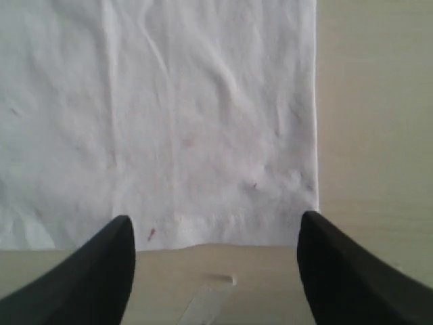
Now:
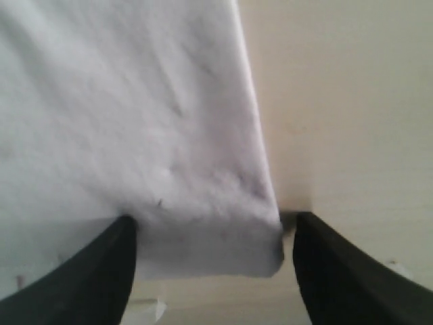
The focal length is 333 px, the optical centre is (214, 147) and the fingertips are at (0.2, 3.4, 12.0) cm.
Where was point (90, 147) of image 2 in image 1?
[230, 147]
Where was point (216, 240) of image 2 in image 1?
[279, 217]
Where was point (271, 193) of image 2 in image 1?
[317, 188]
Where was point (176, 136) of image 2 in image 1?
[273, 148]
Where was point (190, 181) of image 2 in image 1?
[274, 174]
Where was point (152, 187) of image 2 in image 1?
[253, 175]
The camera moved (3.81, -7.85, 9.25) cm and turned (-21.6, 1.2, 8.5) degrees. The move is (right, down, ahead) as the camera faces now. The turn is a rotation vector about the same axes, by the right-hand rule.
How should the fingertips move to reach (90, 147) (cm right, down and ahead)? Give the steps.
Same point in image 1: (230, 147)
Lens distortion: small
With the camera's turn undone = (230, 147) rotated by (21.6, -1.2, -8.5) degrees = (214, 14)
Parallax in y = 14 - 147 = -133 px
Pixels from centre = 14 - 147 = -133 px
Depth = (focal length * move down - pixels from centre * move ahead) / parallax = (333 * (-7.85) - (-133) * 9.25) / (-133) = (-2614.05 - (-1230.25)) / (-133) = -1383.8 / (-133) = 10.4 cm
Right of the camera = (x - centre x) * depth / focal length = (90 - 214) * 10.4 / 333 = -3.9 cm
Down from the camera = (y - centre y) * depth / focal length = (147 - 147) * 10.4 / 333 = 0.0 cm
From the fingertips = (right, down, depth) - fingertips = (-3.9, 0.0, 10.4) - (0.2, 3.4, 12.0) = (-4.1, -3.4, -1.6) cm
If I closed now, would that point be between the fingertips? no
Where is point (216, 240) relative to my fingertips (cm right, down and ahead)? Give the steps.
Same point in image 1: (279, 217)
Lens distortion: small
With the camera's turn undone = (279, 217) rotated by (21.6, -1.2, -8.5) degrees = (272, 80)
Parallax in y = 80 - 240 = -160 px
Pixels from centre = 80 - 147 = -67 px
Depth = (focal length * move down - pixels from centre * move ahead) / parallax = (333 * (-7.85) - (-67) * 9.25) / (-160) = (-2614.05 - (-619.75)) / (-160) = -1994.3 / (-160) = 12.5 cm
Right of the camera = (x - centre x) * depth / focal length = (216 - 214) * 12.5 / 333 = 0.1 cm
Down from the camera = (y - centre y) * depth / focal length = (240 - 147) * 12.5 / 333 = 3.5 cm
From the fingertips = (right, down, depth) - fingertips = (0.1, 3.5, 12.5) - (0.2, 3.4, 12.0) = (-0.1, 0.1, 0.5) cm
If I closed now, would that point be between the fingertips? yes
